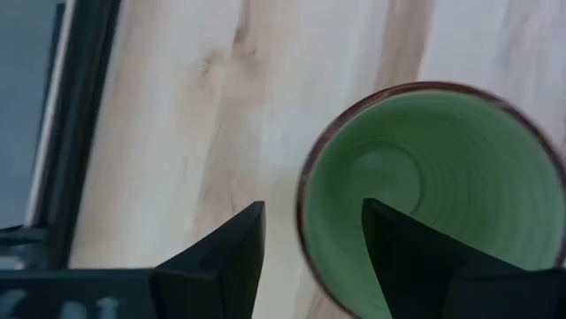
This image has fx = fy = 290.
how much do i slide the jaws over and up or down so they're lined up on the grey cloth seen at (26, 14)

For the TCP to aim directly at the grey cloth seen at (26, 14), the required in-plane correction is 218 millimetres left and 89 millimetres up.

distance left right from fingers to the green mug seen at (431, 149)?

The lateral offset of the green mug seen at (431, 149) from the gripper fingertips is 69 millimetres right.

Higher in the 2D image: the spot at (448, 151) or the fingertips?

In the 2D image, the spot at (448, 151) appears higher than the fingertips.

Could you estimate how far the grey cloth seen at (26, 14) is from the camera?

The distance between the lens and the grey cloth seen at (26, 14) is 228 millimetres.

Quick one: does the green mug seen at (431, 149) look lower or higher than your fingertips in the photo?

The green mug seen at (431, 149) is higher in the photo.

